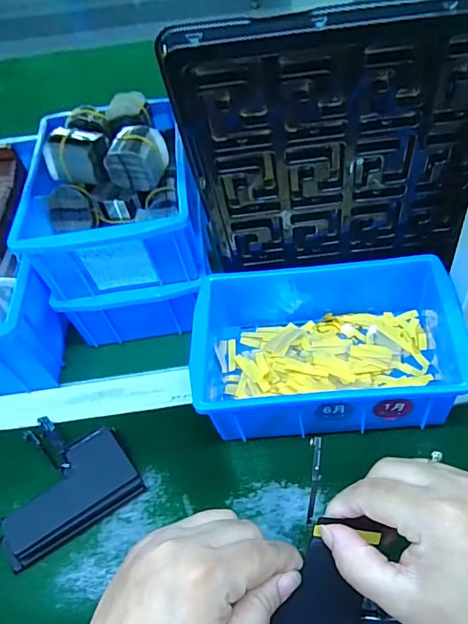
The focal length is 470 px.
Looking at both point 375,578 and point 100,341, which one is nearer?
point 375,578

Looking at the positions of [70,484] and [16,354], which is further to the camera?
[16,354]

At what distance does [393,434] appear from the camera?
1.140 feet

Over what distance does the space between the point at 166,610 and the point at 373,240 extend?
0.318 m

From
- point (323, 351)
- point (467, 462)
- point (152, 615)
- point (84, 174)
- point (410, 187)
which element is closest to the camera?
point (152, 615)

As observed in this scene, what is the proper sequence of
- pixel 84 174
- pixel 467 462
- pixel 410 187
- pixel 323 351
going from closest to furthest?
pixel 467 462
pixel 410 187
pixel 323 351
pixel 84 174

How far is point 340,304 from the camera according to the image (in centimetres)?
42.7

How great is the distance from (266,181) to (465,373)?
192 mm

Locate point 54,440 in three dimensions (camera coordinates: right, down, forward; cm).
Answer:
(-14.3, 10.7, 38.5)

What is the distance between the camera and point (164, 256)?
401mm

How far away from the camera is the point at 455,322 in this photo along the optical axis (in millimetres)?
331

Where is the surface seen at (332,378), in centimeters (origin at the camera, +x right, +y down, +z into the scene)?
(8.2, 5.6, 37.5)

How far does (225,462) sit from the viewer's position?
1.179ft

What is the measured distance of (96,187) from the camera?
46.2cm

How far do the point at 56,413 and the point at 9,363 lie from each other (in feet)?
0.177

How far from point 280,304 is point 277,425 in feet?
0.425

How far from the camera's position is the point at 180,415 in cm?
40.0

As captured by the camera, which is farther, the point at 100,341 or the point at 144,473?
the point at 100,341

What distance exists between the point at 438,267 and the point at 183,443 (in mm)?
251

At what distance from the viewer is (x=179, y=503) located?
34.0 centimetres

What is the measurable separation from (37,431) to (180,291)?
167mm

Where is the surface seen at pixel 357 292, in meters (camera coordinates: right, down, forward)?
(0.112, -0.015, 0.420)

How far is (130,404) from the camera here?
1.367ft
